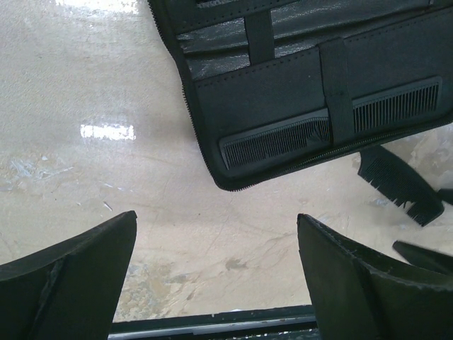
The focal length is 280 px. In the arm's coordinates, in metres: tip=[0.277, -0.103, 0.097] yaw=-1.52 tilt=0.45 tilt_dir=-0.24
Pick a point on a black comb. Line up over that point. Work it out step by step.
Black comb: pixel (386, 171)
Spot straight below the gripper: (205, 165)
Error right in the picture: about 0.170 m
Error up in the picture: about -0.019 m
Picture right, in the arm's axes = (cos(yaw), sin(yaw)) = (cos(-1.52), sin(-1.52)) = (0.051, -0.999)
Picture up, in the arm's axes = (-sin(yaw), cos(yaw)) = (0.999, 0.051)
Move = error right * picture right + error up * picture up = 0.170 * (0.051, -0.999) + (-0.019) * (0.999, 0.051) = (-0.010, -0.171) m
New position = tip + move = (0.277, -0.103) + (-0.010, -0.171) = (0.267, -0.274) m
Length of the move = sqrt((-0.010)^2 + (-0.171)^2) = 0.171 m
Lined up already (within 0.02 m)? 0.171 >= 0.02, so no
